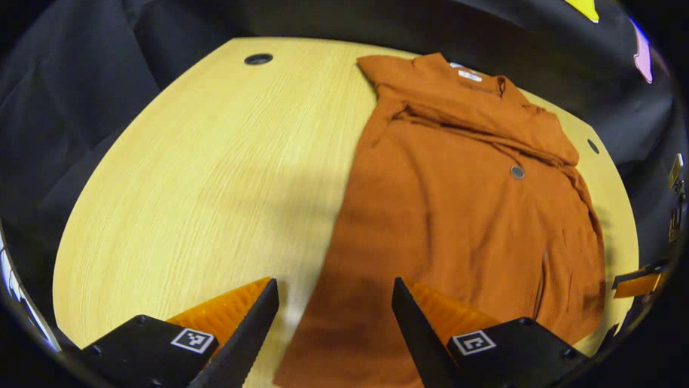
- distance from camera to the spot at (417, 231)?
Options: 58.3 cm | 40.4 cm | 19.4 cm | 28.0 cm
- 19.4 cm
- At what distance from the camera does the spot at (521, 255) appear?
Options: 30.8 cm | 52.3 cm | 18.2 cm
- 18.2 cm
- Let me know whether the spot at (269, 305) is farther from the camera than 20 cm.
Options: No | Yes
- No
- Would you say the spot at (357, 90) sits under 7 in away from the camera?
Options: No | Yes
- No
